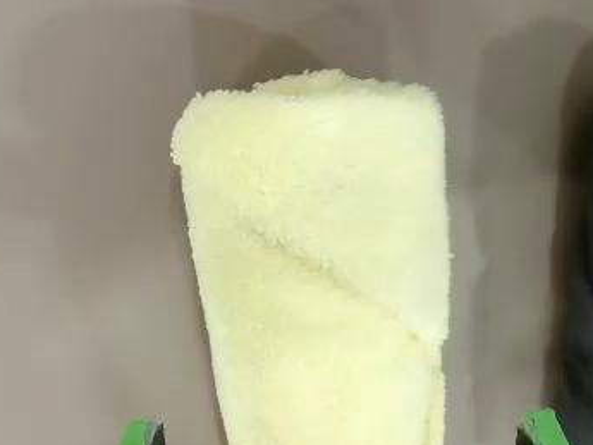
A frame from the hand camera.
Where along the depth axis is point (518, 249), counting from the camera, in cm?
About 26.7 centimetres.
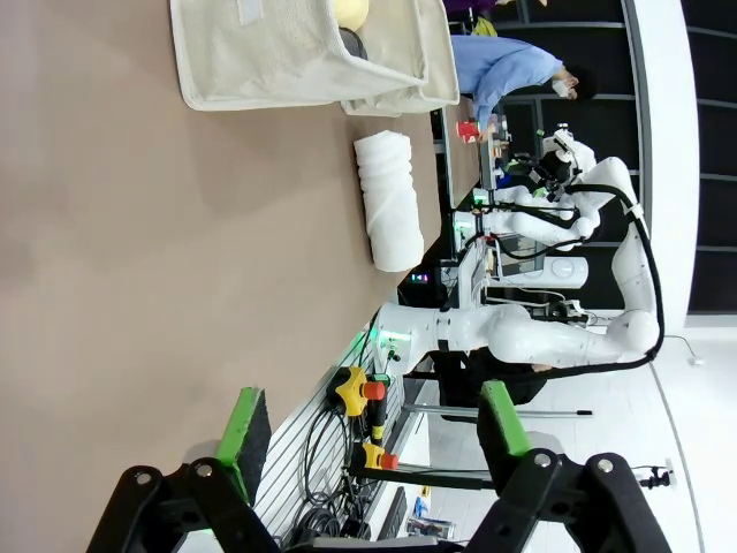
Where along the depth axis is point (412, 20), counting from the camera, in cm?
About 44.9 centimetres.
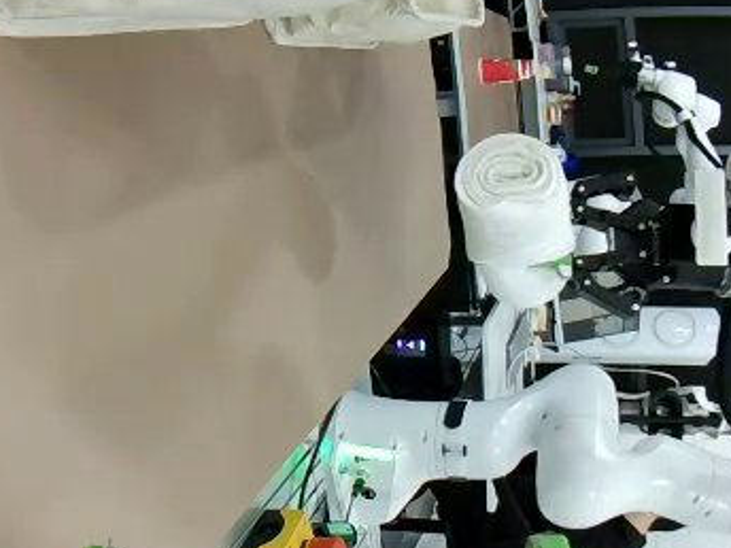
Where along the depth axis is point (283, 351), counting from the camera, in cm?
About 58.1 centimetres.
